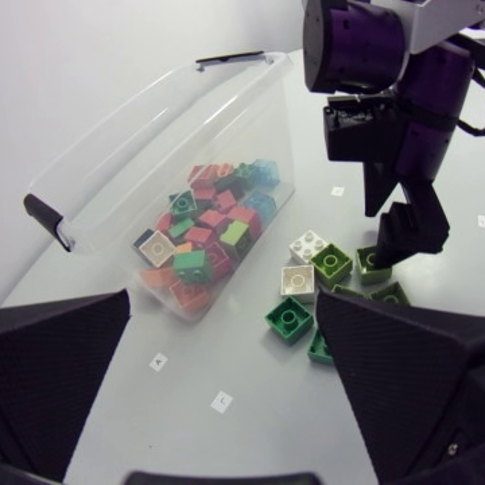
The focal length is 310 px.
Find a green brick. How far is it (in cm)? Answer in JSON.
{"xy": [290, 318], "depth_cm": 26.7}
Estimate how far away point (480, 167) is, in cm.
30.4
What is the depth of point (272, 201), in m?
0.360
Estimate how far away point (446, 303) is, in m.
0.222
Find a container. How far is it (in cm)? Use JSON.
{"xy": [163, 194], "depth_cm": 21.8}
